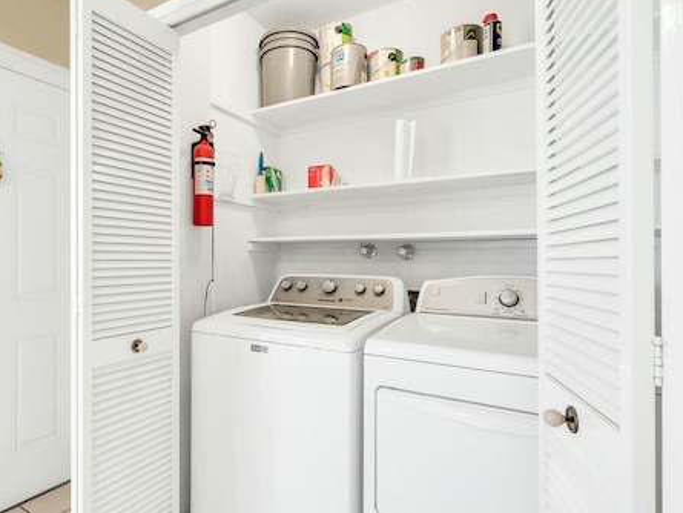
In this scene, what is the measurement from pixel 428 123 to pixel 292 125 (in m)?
0.80

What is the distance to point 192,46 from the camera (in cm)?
180

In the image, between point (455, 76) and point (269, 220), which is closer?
point (455, 76)

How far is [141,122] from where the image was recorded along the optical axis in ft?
4.47

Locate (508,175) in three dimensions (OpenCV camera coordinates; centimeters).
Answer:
(68, -33, 172)

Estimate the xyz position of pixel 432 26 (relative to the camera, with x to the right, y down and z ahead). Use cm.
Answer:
(45, -120, 212)

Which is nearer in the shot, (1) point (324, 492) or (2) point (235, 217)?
(1) point (324, 492)

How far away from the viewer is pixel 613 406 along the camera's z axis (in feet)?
2.32

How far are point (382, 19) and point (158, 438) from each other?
2381 mm

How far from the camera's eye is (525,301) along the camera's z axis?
169 centimetres

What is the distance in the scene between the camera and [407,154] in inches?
76.2

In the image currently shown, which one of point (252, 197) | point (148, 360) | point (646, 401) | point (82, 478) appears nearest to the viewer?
point (646, 401)

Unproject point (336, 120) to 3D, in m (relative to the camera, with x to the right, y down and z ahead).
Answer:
(-0.05, -0.80, 2.31)

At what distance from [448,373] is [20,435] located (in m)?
2.14

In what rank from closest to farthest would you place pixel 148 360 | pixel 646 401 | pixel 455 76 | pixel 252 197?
1. pixel 646 401
2. pixel 148 360
3. pixel 455 76
4. pixel 252 197

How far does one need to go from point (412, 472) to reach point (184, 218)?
1.35 meters

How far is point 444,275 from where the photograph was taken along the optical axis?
212cm

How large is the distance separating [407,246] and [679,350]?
1580 mm

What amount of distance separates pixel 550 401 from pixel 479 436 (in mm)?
320

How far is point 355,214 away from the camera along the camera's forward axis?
2314mm

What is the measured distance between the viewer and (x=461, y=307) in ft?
5.91

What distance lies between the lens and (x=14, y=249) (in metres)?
1.79

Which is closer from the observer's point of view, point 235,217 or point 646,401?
point 646,401
